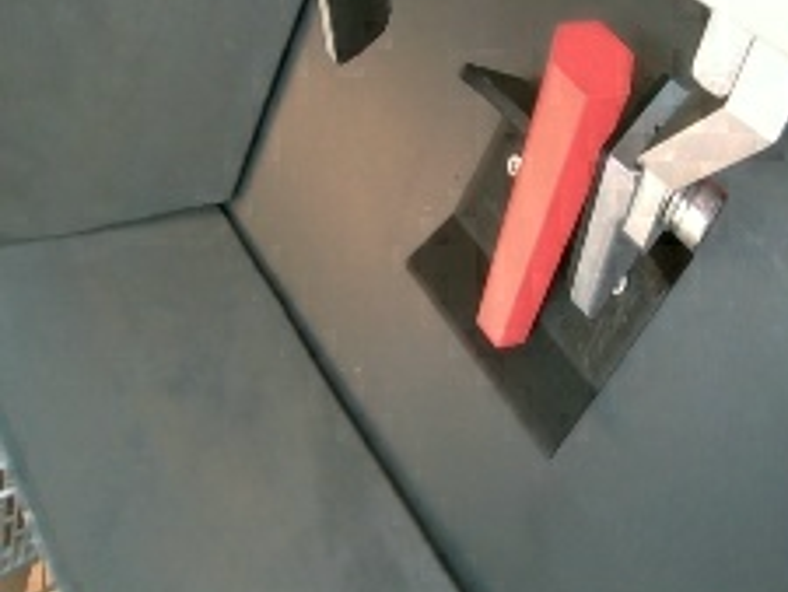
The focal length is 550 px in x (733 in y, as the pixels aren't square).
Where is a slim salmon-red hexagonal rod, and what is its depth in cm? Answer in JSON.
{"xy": [586, 85], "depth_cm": 19.0}
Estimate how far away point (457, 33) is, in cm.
34.2
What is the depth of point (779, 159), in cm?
25.8
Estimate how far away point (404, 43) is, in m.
0.364
